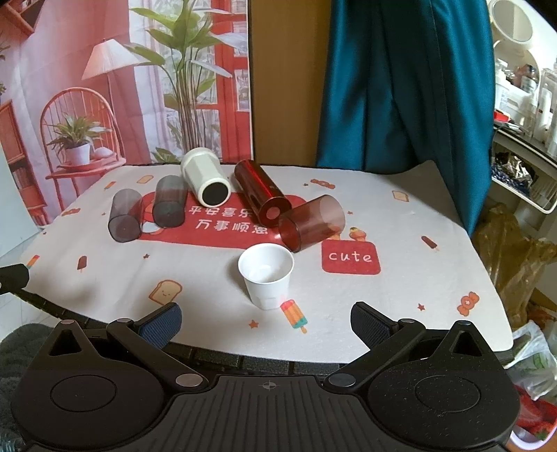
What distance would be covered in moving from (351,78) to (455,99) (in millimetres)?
245

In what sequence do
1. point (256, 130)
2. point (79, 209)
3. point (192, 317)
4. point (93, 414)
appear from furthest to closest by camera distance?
point (256, 130), point (79, 209), point (192, 317), point (93, 414)

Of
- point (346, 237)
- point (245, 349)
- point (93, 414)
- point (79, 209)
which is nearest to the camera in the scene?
point (93, 414)

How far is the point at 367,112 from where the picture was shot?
0.521 meters

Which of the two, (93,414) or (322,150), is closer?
(93,414)

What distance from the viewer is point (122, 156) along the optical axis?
862 millimetres

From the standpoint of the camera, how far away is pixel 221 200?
0.516 metres

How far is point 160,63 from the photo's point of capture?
0.645 metres

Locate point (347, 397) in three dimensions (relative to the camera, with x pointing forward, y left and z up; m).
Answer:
(0.050, -0.018, -0.035)

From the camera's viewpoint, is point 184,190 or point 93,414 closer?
point 93,414

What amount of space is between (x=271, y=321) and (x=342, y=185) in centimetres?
39.1

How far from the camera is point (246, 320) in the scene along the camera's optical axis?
32.3cm

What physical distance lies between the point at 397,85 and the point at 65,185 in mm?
1284

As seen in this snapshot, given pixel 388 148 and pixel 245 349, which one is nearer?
pixel 245 349

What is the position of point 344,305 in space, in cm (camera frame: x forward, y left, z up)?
(33.6, -10.3, -8.6)

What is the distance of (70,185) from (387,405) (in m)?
1.284

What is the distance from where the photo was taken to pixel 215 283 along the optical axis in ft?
1.215

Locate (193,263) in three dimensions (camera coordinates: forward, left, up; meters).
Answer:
(0.402, 0.121, -0.034)

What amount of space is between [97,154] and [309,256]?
934 millimetres

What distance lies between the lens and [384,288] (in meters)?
0.353

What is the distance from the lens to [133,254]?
415 millimetres

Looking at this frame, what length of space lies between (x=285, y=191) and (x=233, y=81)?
0.463 metres

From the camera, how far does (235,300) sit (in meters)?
0.347
